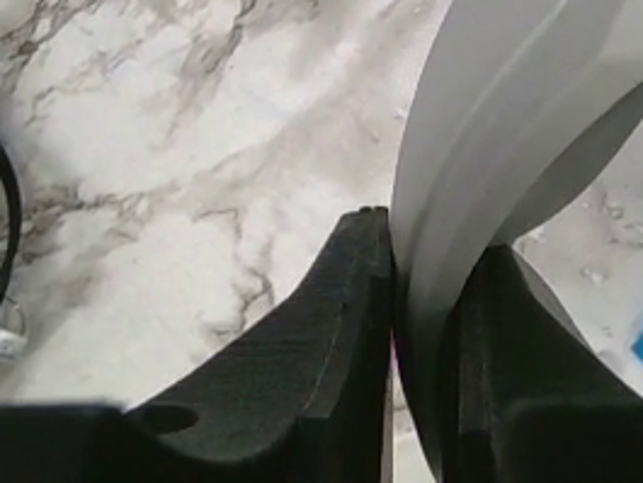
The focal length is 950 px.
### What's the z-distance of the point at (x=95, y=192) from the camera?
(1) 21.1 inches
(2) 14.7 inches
(2) 14.7 inches

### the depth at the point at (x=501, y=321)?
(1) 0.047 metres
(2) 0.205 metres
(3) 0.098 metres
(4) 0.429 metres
(3) 0.098 metres

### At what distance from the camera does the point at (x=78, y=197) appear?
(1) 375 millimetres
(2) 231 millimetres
(1) 375 millimetres

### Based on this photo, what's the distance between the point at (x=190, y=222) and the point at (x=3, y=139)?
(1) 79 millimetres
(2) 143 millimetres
(1) 79 millimetres

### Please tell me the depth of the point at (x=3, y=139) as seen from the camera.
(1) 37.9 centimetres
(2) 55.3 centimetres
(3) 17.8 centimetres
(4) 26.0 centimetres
(1) 37.9 centimetres

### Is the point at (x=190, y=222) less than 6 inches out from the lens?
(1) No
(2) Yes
(1) No

